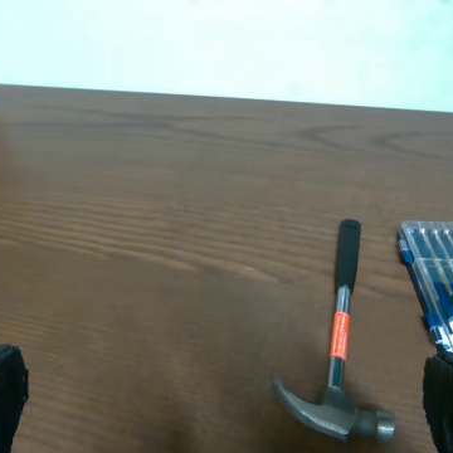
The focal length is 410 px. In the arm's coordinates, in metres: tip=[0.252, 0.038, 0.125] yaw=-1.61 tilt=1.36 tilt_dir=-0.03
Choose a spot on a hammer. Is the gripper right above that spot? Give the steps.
Hammer: at (334, 417)
Going straight down, the gripper lands: below the image
Error right in the image: about 0.054 m
Error up in the image: about 0.051 m
Image right, in the arm's axes = (cos(yaw), sin(yaw)) = (cos(-1.61), sin(-1.61)) = (-0.039, -0.999)
Image up, in the arm's axes = (-sin(yaw), cos(yaw)) = (0.999, -0.039)
Move = error right * image right + error up * image up = 0.054 * (-0.039, -0.999) + 0.051 * (0.999, -0.039) = (0.049, -0.056) m
Target = tip + move = (0.252, 0.038) + (0.049, -0.056) = (0.301, -0.018) m
Distance to move = sqrt(0.049^2 + (-0.056)^2) = 0.074 m
Lined up (within 0.02 m)? 0.074 >= 0.02, so no
